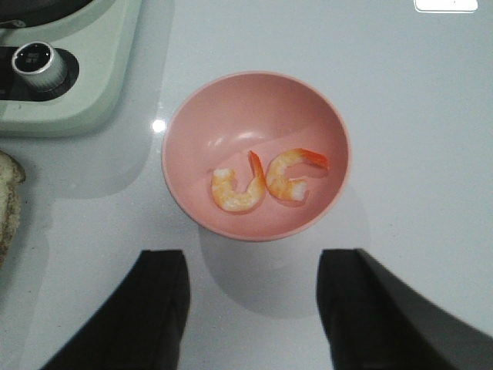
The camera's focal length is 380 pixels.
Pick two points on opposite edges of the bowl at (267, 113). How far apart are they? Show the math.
Real span ~ 13.6 cm
Edge pixels: (162, 156), (350, 156)
Span in the image = 350 - 162 = 188 px
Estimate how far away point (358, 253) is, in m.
0.106
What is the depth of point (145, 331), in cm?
7.9
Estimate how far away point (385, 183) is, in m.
0.324
